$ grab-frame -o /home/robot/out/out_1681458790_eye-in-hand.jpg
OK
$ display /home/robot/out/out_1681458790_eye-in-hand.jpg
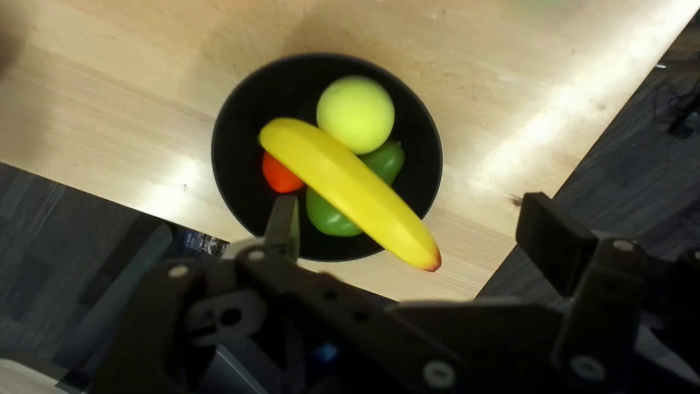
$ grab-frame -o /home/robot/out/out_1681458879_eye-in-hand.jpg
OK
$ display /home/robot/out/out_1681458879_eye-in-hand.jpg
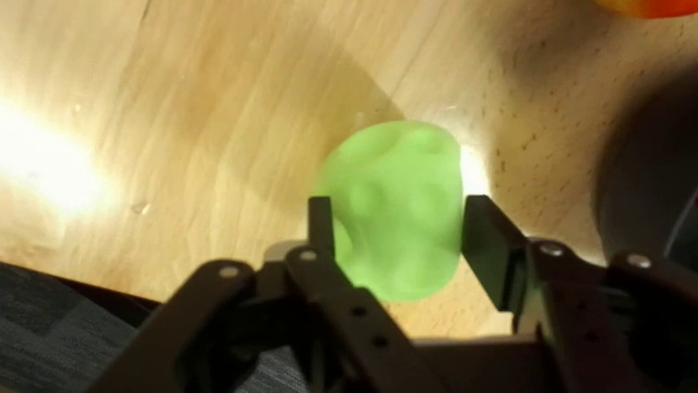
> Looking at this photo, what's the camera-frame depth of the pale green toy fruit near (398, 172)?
Approx. 15.3 cm.
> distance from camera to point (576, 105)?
Approx. 22.2 cm.
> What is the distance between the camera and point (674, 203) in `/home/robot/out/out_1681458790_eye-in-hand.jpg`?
Approx. 121.0 cm.
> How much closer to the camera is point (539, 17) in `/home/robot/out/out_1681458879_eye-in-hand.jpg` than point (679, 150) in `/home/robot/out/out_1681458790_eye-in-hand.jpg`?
94.4 cm.
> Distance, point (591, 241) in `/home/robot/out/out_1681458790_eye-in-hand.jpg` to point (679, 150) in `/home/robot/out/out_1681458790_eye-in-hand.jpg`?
Approx. 134.7 cm.
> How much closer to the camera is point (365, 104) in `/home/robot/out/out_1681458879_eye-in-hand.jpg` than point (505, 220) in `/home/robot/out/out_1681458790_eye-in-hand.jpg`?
21.2 cm.
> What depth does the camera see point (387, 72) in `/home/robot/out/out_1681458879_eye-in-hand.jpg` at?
Approx. 19.5 cm.
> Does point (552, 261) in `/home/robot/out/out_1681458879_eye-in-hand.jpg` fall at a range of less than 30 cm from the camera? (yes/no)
Yes.
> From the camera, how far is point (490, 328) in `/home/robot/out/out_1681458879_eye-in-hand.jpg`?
Approx. 26.0 cm.
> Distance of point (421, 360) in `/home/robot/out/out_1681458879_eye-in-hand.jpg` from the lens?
Approx. 7.9 cm.
